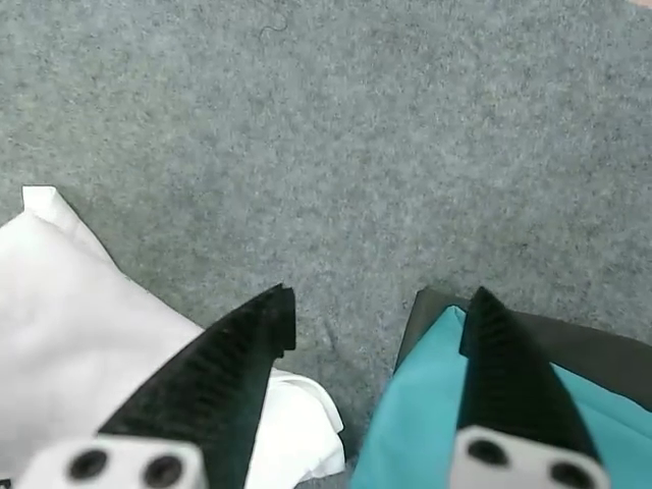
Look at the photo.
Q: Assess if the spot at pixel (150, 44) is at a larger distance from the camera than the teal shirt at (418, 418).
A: Yes
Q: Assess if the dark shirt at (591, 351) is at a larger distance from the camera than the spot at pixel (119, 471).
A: Yes
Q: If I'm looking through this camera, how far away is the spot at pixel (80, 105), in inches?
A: Somewhere near 10.2in.
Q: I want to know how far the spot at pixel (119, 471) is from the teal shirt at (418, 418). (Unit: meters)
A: Somewhere around 0.182m.
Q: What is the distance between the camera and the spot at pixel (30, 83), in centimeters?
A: About 25.8cm from the camera.
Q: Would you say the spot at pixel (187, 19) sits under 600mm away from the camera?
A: Yes
